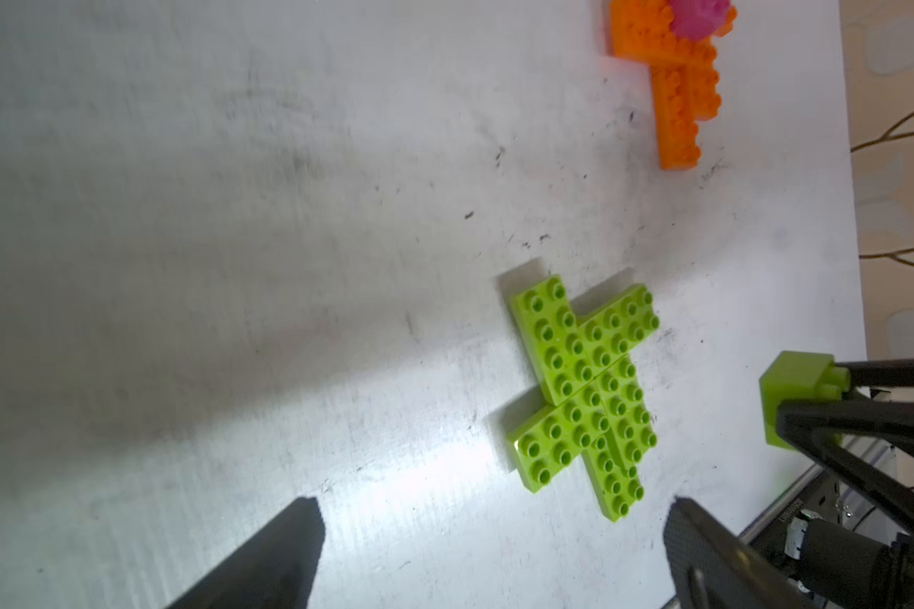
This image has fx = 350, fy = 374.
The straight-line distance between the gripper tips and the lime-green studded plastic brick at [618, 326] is 0.149 metres.
